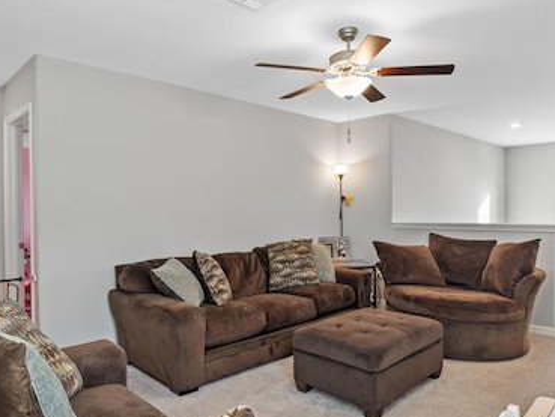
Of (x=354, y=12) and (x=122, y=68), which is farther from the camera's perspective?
(x=122, y=68)

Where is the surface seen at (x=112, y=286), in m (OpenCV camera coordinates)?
(-1.41, 0.67, 3.58)

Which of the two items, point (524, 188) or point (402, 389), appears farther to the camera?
point (524, 188)

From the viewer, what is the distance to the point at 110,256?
11.7 ft

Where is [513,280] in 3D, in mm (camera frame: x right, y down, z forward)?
(2103, 648, 3798)

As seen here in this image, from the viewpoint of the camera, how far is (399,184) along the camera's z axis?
548 centimetres

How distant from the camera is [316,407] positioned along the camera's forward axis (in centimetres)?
269

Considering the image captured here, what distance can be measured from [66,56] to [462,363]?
3.99 meters

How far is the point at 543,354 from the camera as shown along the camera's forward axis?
368 centimetres

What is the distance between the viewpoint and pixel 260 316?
11.1ft

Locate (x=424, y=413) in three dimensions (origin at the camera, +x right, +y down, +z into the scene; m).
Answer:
(0.91, 1.27, 2.61)

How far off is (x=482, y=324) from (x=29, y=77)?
4184 mm

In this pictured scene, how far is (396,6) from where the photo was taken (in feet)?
8.25

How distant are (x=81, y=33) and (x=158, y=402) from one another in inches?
99.0

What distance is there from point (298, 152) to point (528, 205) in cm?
490

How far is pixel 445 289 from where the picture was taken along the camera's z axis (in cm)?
414

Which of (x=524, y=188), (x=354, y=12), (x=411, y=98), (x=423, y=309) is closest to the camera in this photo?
(x=354, y=12)

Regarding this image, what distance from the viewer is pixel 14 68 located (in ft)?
11.7

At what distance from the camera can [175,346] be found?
2.86 m

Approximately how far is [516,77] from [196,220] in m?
3.28

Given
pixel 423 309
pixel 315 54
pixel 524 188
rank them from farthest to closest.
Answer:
pixel 524 188 → pixel 423 309 → pixel 315 54

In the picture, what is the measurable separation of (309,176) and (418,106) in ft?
5.07
